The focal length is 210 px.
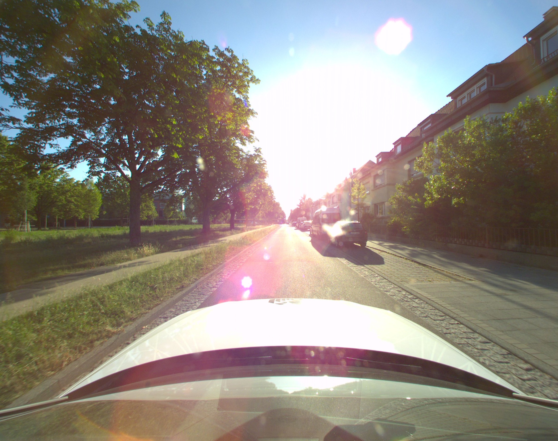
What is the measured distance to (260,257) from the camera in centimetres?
863

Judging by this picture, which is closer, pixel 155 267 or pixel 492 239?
pixel 155 267

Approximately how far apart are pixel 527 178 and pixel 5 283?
15.1 metres

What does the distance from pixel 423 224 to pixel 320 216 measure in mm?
7425

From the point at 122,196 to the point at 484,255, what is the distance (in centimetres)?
5066

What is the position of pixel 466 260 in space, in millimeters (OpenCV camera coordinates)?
(6258, 1372, 7123)

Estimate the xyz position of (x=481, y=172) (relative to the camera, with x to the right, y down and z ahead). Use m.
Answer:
(6.23, -1.45, 6.57)

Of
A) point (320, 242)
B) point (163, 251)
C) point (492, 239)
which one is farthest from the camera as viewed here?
point (320, 242)

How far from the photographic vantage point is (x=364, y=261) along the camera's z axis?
24.8 feet

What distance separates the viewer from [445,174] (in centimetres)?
786

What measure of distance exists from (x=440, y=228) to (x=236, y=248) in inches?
399

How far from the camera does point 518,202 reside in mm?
7236

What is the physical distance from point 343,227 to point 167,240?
12.2 m

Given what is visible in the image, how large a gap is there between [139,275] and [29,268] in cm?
359

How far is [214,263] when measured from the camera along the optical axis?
7.24 metres

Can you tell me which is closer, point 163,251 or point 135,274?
point 135,274

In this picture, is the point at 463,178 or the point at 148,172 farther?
the point at 148,172

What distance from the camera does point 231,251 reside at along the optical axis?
389 inches

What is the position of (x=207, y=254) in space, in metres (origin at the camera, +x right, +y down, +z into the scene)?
(-3.08, 1.42, 8.56)

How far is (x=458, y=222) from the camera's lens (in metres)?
9.44

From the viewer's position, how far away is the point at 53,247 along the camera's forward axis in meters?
9.57

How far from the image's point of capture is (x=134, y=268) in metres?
5.67

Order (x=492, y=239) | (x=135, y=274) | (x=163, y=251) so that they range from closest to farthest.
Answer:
(x=135, y=274), (x=492, y=239), (x=163, y=251)
